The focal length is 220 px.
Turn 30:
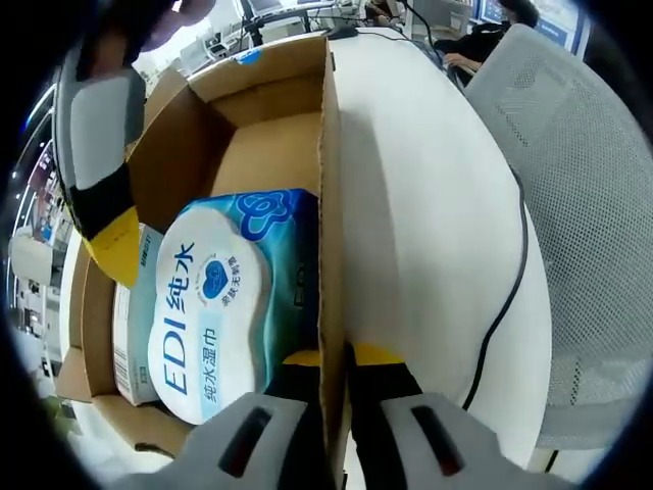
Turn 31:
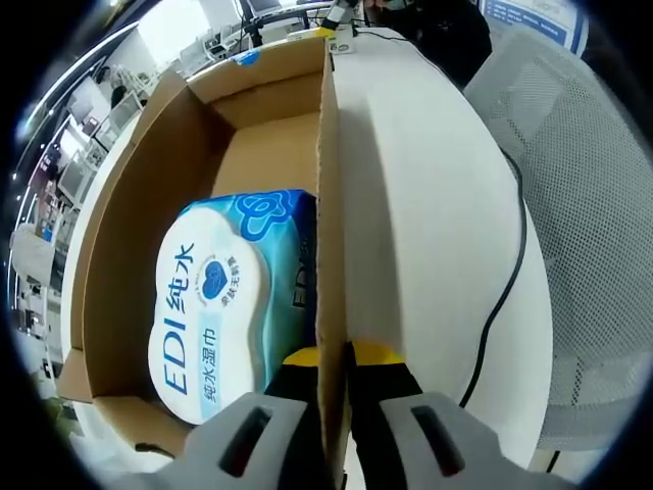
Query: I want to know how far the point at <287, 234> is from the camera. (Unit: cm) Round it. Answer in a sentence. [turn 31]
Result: Looking through the camera, the point at <287, 234> is about 9 cm away.
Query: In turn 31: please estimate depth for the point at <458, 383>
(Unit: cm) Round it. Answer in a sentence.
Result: The image puts the point at <458, 383> at a depth of 10 cm.
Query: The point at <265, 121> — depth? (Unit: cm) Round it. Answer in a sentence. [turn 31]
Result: The distance between the lens and the point at <265, 121> is 20 cm.
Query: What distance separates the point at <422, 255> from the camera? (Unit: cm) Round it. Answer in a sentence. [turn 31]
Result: The camera is separated from the point at <422, 255> by 13 cm.
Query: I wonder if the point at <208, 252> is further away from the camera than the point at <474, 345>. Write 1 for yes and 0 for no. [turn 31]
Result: 0
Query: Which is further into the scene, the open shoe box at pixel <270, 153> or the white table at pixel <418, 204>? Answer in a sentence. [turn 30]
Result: Checking the open shoe box at pixel <270, 153> against the white table at pixel <418, 204>, the farther from the camera turns out to be the open shoe box.
